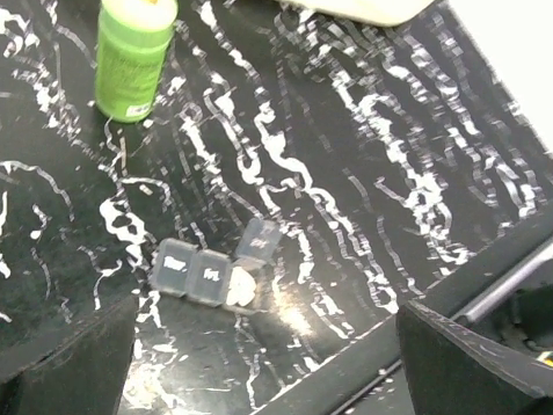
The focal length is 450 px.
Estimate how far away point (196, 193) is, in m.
0.39
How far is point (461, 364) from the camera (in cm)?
10.0
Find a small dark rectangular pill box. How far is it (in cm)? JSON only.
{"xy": [202, 275], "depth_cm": 34.3}
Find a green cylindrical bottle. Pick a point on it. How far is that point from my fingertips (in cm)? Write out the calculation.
Where the fingertips would meet: pixel (264, 312), depth ≈ 14.9 cm
Green cylindrical bottle: pixel (132, 46), depth ≈ 30.8 cm
Ahead = object depth - fingertip depth = 30.8 - 14.9 = 15.9 cm
Right of the fingertips ≈ -9.3 cm
Down from the fingertips ≈ -16.1 cm
Total distance = √(ahead² + right² + down²) = √(15.9² + (-9.3)² + (-16.1)²) = 24.5 cm
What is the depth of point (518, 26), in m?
0.64
